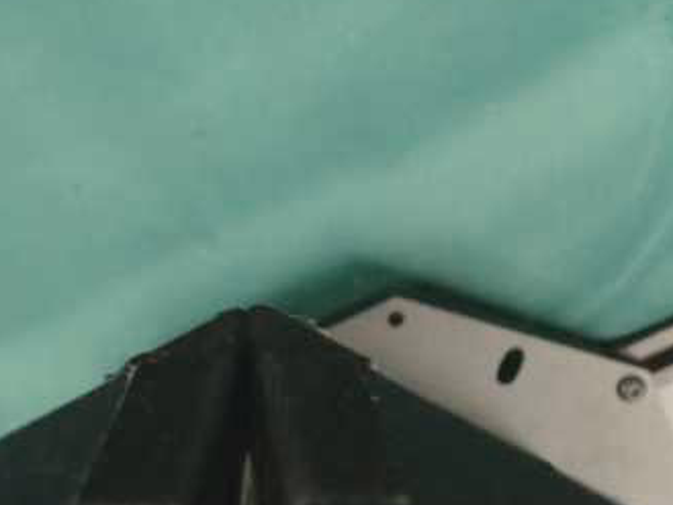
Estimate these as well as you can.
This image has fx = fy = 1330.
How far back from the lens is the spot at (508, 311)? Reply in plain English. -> The distance from the camera to the spot at (508, 311) is 38.8 cm.
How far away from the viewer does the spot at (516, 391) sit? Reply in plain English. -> The depth of the spot at (516, 391) is 38.6 cm.
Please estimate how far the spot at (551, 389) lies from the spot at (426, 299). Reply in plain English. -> A string stretched from the spot at (551, 389) to the spot at (426, 299) would measure 4.6 cm.
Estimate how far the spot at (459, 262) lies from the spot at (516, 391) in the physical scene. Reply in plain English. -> The segment joining the spot at (516, 391) and the spot at (459, 262) has a length of 4.1 cm.
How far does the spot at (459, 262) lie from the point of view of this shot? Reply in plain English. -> The camera depth at the spot at (459, 262) is 38.0 cm.
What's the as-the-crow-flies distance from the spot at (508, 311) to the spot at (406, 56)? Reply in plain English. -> Going straight from the spot at (508, 311) to the spot at (406, 56) covers 8.2 cm.
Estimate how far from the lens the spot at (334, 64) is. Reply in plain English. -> The range from the camera to the spot at (334, 64) is 35.4 cm.
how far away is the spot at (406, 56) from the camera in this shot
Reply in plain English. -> Measured from the camera, the spot at (406, 56) is 35.6 cm away.
